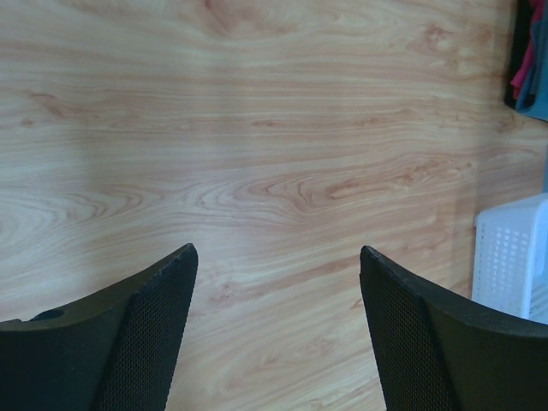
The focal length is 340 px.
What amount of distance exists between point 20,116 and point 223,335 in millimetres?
265

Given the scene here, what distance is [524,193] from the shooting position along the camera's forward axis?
63.6cm

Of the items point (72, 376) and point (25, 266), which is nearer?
point (72, 376)

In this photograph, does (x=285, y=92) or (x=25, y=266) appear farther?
(x=285, y=92)

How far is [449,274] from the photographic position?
54.9 centimetres

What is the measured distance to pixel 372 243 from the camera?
44.7 centimetres

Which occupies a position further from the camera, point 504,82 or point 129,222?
point 504,82

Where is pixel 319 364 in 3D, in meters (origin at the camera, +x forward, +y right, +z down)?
(0.432, 0.052, 0.203)

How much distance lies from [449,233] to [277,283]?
1.037 feet

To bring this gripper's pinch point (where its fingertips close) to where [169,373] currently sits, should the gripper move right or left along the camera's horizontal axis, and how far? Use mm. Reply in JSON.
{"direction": "left", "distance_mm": 37}

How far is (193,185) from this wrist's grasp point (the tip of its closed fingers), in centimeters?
18.8

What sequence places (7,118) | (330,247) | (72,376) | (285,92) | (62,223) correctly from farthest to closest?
(330,247)
(285,92)
(62,223)
(7,118)
(72,376)

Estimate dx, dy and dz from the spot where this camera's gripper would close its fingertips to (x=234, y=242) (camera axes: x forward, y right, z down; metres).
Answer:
(0.195, -0.046, 0.015)

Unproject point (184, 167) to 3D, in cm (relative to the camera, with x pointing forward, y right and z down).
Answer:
(30.7, -8.8, -3.7)

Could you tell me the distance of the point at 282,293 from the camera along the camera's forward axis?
0.385m

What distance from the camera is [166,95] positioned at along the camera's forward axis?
0.950ft

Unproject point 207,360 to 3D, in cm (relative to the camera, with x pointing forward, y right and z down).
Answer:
(34.9, -7.6, 16.0)

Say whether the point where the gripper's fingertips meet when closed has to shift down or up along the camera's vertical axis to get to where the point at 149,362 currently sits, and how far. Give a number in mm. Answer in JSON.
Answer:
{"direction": "down", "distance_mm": 24}

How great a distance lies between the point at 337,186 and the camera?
402mm

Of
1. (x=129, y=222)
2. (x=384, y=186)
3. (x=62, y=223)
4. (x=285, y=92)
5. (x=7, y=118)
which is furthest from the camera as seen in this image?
(x=384, y=186)

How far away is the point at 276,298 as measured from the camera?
1.250 feet

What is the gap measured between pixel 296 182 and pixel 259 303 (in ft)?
0.460

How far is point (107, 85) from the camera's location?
0.266 metres

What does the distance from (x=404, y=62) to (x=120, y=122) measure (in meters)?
0.349

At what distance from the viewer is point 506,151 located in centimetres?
58.1

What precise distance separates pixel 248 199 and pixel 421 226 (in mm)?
286

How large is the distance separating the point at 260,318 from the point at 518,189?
555 millimetres
